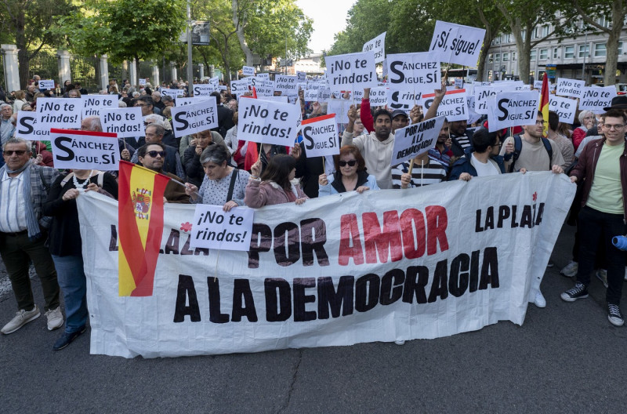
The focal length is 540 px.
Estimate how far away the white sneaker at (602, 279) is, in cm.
606.2
